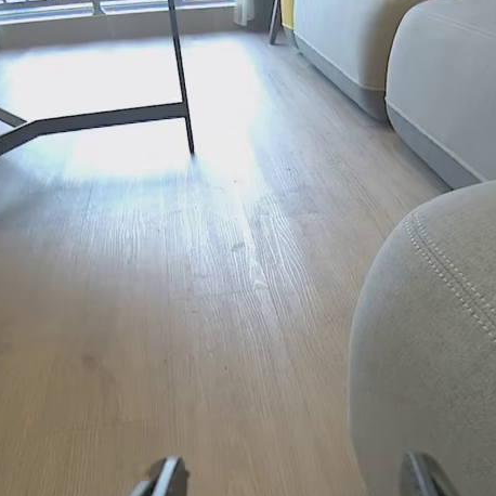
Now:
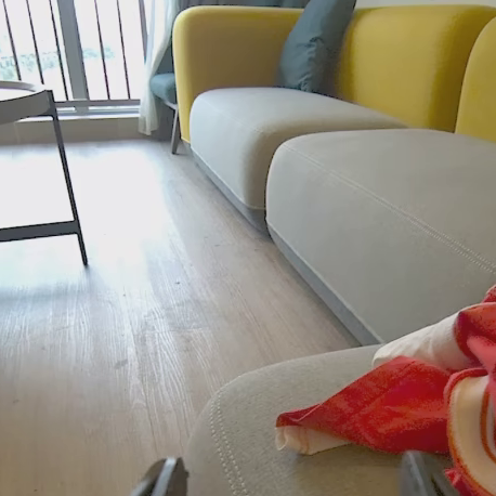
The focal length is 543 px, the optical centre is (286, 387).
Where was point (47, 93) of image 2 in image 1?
out of view
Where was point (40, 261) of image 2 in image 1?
[147, 149]
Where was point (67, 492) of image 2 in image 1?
[197, 361]
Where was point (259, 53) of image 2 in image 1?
out of view
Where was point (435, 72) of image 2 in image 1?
out of view
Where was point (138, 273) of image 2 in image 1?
[245, 161]
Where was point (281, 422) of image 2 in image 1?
out of view
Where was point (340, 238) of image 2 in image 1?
[483, 106]
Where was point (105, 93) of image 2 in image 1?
out of view
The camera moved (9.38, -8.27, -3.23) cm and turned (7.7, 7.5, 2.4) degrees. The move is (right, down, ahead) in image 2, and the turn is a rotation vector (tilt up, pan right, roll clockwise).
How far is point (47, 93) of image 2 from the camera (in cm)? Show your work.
In image 1: out of view, so can't triangulate
Depth ≈ 126.4 cm
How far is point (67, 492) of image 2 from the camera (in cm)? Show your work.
In image 1: (197, 361)
Lens distortion: small
Without the rotation = (197, 361) rotated by (-7.7, -7.5, -2.4) degrees = (122, 440)
Shift in x = 122 - 67 = 55 px
Pixels from centre = 122 - 286 = -164 px
Depth = (focal length * move right - pixels from centre * move ahead) / shift = (543 * 9.38 - (-164) * (-3.23)) / 55 = (5093.34 - 529.72) / 55 = 4563.62 / 55 = 83.0 cm
